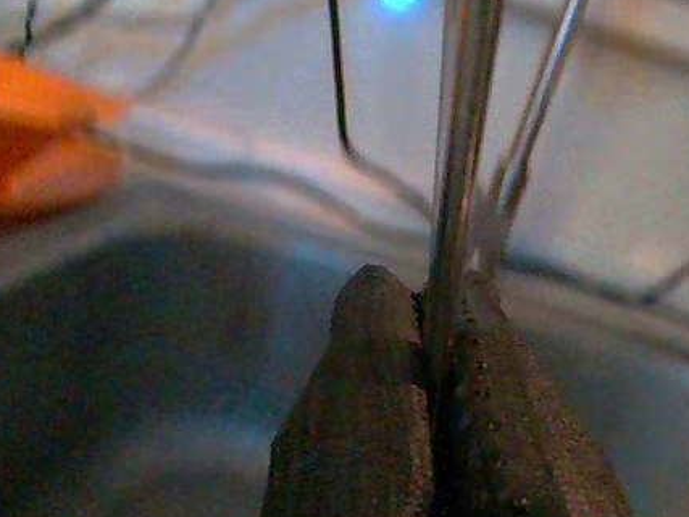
Say the depth of the thin metal utensil at (475, 57). A rough figure will do.
=> Maybe 6 centimeters.
distance from camera to the spot at pixel (533, 13)? A rough figure will do.
=> About 46 centimeters.
Could you check if the spot at pixel (310, 283) is closer to the camera than 100 centimeters?
=> yes
Checking: how far is the thin metal utensil at (475, 57) from the spot at pixel (146, 246)? A rough figure will do.
=> I get 35 centimeters.
Please report the distance between the lens and the spot at pixel (505, 330). A rough figure will do.
=> It's about 8 centimeters away.
Straight-line distance, the spot at pixel (333, 374) to the spot at pixel (310, 283)? A rough figure will do.
=> Around 37 centimeters.
Distance from camera: which is greater, the spot at pixel (146, 246) or the spot at pixel (333, 374)?
=> the spot at pixel (146, 246)
